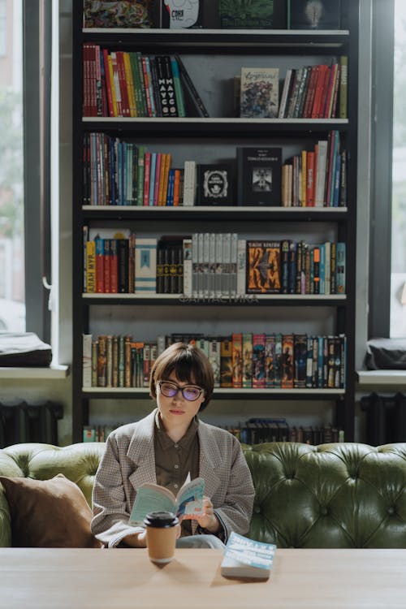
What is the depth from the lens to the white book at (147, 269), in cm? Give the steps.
Opposite edges: (146, 237), (144, 294)
Physical size parallel to the image plane ≈ 25.4 cm
Apparent size = √((146 − 144)² + (294 − 237)²) = 57 px
Focal length ≈ 690 px
Distance = focal length × physical size ÷ apparent size = 690 × 25.4 ÷ 57 = 307.5 cm
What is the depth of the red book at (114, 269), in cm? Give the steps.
Opposite edges: (113, 239), (114, 293)
Physical size parallel to the image plane ≈ 24.2 cm
Apparent size = √((114 − 113)² + (293 − 239)²) = 54 px
Distance = focal length × physical size ÷ apparent size = 690 × 24.2 ÷ 54 = 309.2 cm
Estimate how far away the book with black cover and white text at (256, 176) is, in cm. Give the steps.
Opposite edges: (259, 147), (259, 206)
Physical size parallel to the image plane ≈ 26.6 cm
Apparent size = 206 − 147 = 59 px
Distance = focal length × physical size ÷ apparent size = 690 × 26.6 ÷ 59 = 311.1 cm
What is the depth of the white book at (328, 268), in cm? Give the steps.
Opposite edges: (328, 242), (327, 294)
Physical size parallel to the image plane ≈ 23.6 cm
Apparent size = √((328 − 327)² + (294 − 242)²) = 52 px
Distance = focal length × physical size ÷ apparent size = 690 × 23.6 ÷ 52 = 313.2 cm
